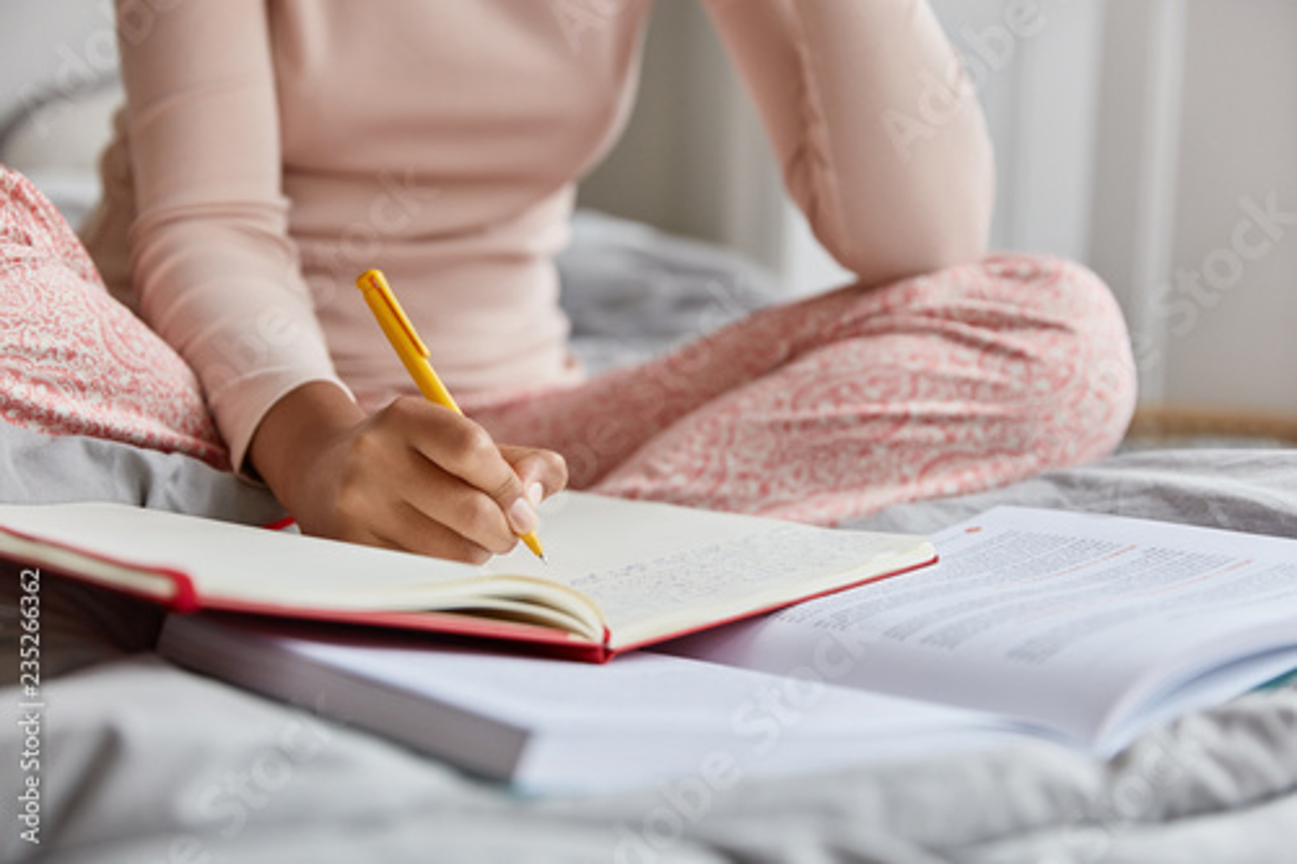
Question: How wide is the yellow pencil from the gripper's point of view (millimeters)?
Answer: 11

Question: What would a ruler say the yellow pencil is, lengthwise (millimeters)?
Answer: 135

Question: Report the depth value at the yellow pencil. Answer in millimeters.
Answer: 803

